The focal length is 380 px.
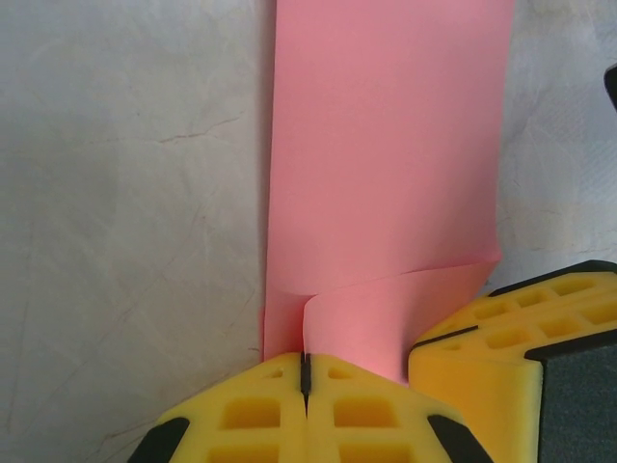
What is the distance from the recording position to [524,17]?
0.138 m

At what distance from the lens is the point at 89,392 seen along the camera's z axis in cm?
6.8

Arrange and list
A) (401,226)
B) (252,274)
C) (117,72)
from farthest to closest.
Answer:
(401,226), (252,274), (117,72)

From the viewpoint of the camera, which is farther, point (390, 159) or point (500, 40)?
point (500, 40)

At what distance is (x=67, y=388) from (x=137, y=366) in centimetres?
1.2

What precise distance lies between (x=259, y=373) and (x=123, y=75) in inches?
2.46

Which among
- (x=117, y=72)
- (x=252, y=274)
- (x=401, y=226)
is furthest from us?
(x=401, y=226)

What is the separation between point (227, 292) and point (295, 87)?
4.8 cm

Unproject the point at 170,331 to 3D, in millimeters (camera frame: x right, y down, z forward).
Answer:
(-27, 20, 75)

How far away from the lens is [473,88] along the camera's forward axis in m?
0.123

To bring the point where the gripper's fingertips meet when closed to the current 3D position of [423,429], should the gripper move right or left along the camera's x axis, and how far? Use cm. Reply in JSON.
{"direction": "right", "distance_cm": 1.8}

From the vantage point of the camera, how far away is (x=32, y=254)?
0.061 m

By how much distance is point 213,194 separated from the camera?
77 millimetres

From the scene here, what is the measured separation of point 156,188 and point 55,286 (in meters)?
0.024

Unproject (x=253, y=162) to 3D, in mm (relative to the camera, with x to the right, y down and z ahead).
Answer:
(-11, -15, 82)

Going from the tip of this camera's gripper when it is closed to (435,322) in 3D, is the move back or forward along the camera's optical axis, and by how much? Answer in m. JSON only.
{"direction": "forward", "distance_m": 0.031}

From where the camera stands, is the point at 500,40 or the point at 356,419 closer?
the point at 356,419

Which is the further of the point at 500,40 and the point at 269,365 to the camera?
the point at 500,40

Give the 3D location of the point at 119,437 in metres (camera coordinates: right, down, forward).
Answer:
(-0.035, 0.039, 0.072)

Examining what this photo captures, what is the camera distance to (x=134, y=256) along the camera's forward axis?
70mm

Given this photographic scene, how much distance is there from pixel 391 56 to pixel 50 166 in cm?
8.3

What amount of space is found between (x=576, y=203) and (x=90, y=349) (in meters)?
0.212

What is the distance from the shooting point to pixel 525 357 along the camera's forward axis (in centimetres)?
8.8

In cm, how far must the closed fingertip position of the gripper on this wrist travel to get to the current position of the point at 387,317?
3.1

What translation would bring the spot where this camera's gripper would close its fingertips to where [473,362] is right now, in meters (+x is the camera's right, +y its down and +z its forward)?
(0.042, -0.002, 0.003)

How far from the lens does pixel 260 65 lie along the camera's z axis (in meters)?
0.080

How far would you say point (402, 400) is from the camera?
6.7cm
